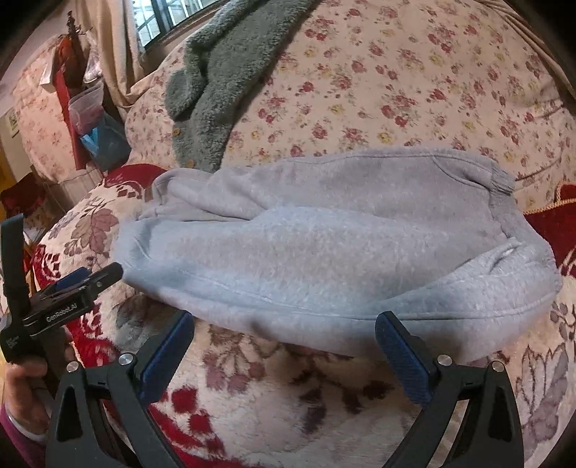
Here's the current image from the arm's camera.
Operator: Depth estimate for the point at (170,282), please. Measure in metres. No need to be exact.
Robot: about 0.26 m
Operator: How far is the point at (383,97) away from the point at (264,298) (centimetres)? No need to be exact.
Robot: about 38 cm
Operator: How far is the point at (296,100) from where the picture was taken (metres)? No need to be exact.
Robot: about 0.37 m
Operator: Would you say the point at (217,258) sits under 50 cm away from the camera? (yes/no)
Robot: yes
